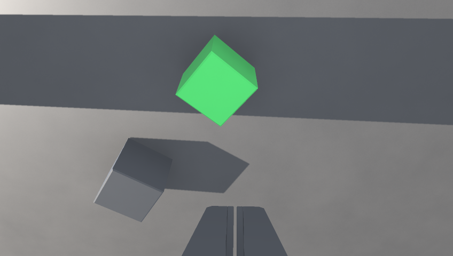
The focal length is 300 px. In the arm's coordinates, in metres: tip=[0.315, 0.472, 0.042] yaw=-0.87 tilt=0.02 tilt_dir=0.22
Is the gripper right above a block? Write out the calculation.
Block: at (217, 81)
Spot straight below the gripper: (234, 87)
Error right in the image ≈ -0.010 m
Error up in the image ≈ 0.003 m
Image right, in the arm's axes = (cos(yaw), sin(yaw)) = (cos(-0.87), sin(-0.87)) = (0.645, -0.764)
Image up, in the arm's axes = (-sin(yaw), cos(yaw)) = (0.764, 0.645)
Move = error right * image right + error up * image up = -0.010 * (0.645, -0.764) + 0.003 * (0.764, 0.645) = (-0.004, 0.010) m
Goal = tip + move = (0.315, 0.472) + (-0.004, 0.010) = (0.311, 0.482) m
Distance to move = sqrt((-0.004)^2 + 0.010^2) = 0.011 m
Lined up (within 0.02 m)? 0.011 < 0.02, so yes
